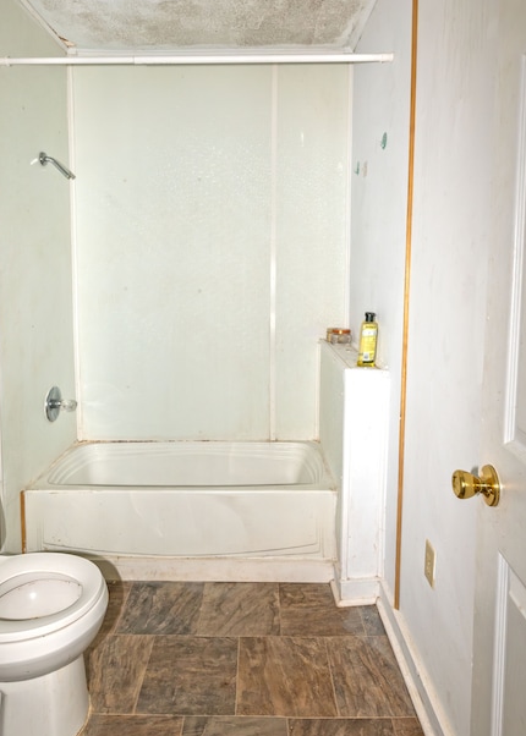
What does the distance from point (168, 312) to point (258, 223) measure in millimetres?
700

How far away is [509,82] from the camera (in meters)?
0.81

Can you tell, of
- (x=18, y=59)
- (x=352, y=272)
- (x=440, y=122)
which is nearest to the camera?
(x=440, y=122)

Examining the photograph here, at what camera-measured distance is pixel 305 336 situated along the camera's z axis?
2.91 m

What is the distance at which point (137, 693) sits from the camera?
5.91 ft

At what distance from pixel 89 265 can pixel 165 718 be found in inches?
81.2

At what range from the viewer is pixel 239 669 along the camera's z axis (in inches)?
75.2

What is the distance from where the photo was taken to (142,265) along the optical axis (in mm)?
2805

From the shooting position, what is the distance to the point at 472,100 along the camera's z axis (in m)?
1.19

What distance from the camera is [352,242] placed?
2729 millimetres

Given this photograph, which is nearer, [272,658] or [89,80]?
[272,658]

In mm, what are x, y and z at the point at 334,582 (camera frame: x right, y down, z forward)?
(298, 896, 2339)

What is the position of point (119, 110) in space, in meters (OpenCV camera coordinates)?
(-0.77, -1.38, 2.64)

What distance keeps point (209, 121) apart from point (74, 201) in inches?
33.7

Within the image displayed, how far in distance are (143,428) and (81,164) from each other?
1495mm

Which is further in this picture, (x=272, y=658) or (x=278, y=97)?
(x=278, y=97)

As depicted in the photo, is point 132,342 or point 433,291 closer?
point 433,291

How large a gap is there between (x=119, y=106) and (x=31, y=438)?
175 centimetres

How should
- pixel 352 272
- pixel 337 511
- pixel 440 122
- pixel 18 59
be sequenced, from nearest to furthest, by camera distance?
1. pixel 440 122
2. pixel 18 59
3. pixel 337 511
4. pixel 352 272

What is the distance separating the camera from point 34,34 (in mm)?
2197

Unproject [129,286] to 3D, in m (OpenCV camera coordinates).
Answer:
(-0.74, -0.46, 2.82)

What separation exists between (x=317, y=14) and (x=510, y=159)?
194cm

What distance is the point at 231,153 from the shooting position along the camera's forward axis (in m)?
2.71
